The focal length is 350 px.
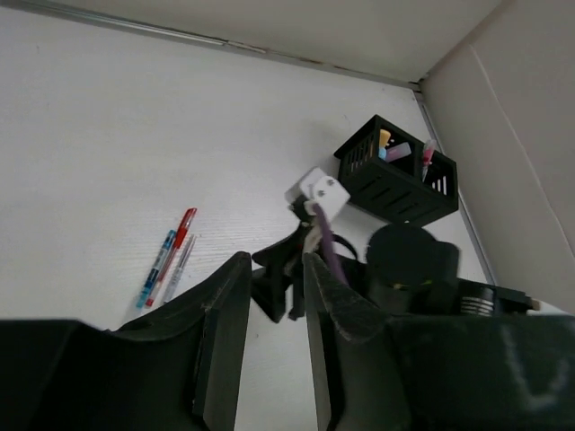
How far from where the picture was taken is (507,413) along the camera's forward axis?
0.094ft

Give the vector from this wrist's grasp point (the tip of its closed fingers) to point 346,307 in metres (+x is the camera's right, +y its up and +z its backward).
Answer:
(0.020, -0.005, 0.064)

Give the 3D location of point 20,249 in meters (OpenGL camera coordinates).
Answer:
(-0.308, -0.033, -0.397)

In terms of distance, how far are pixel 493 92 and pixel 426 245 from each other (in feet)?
2.370

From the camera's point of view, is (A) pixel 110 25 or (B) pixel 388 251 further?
(A) pixel 110 25

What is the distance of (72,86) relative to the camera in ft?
1.624

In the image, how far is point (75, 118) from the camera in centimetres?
48.1

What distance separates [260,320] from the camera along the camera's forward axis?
0.497 metres

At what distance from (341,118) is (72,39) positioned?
0.490 metres

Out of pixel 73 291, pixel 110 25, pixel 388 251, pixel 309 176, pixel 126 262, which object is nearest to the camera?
pixel 388 251

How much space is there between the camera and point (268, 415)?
45.3 cm

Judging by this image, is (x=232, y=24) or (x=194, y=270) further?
(x=232, y=24)

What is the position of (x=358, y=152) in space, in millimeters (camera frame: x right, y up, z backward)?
(119, 120, -615)

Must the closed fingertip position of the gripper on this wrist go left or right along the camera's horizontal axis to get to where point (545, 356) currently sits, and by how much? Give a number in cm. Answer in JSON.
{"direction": "right", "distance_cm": 2.9}

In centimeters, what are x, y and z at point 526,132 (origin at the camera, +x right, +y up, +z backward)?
(50.7, 19.0, -74.7)

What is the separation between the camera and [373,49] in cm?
80.3

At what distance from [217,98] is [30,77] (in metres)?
0.265

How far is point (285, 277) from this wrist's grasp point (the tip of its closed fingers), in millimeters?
184

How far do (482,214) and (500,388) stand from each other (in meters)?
0.921

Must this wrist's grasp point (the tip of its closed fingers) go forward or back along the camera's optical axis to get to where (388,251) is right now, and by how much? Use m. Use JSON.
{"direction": "forward", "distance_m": 0.115}

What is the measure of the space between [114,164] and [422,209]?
49.2 centimetres

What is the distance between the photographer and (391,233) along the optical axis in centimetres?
27.4

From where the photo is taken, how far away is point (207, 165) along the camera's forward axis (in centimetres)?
54.9

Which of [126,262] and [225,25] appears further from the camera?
[225,25]

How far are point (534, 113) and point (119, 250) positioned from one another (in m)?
0.827

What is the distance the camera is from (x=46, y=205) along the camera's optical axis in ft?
1.395

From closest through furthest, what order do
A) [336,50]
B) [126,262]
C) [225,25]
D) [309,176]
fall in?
[309,176]
[126,262]
[225,25]
[336,50]
